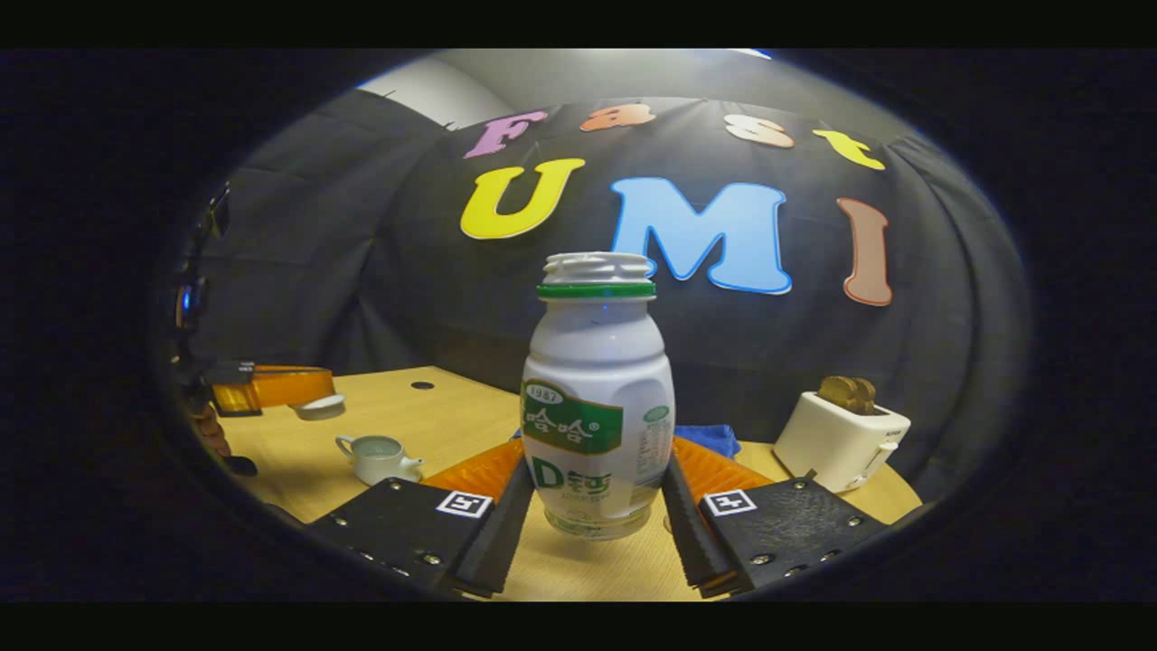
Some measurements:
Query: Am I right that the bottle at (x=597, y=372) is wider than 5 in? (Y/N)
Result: N
